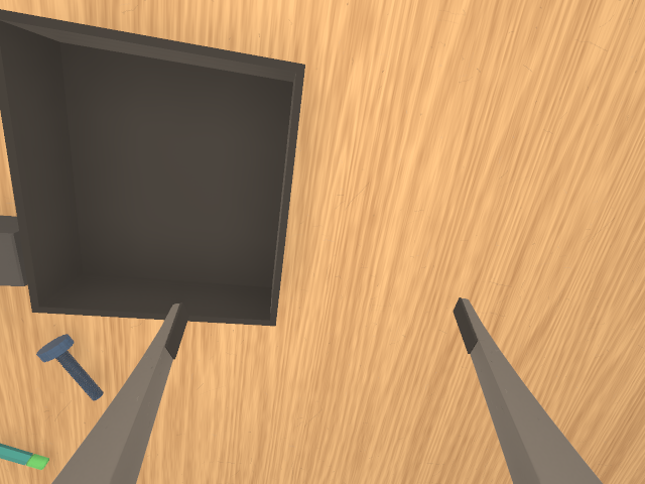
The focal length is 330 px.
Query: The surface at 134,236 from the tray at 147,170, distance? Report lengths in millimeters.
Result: I get 43 millimeters.
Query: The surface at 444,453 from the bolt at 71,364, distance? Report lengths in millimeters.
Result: I get 322 millimeters.
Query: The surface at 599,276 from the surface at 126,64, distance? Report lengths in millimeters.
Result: I get 359 millimeters.
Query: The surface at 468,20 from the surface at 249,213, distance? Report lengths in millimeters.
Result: I get 172 millimeters.
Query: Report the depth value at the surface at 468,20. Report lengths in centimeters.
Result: Depth: 19.3 centimeters.
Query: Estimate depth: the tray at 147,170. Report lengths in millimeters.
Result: Its depth is about 198 millimeters.
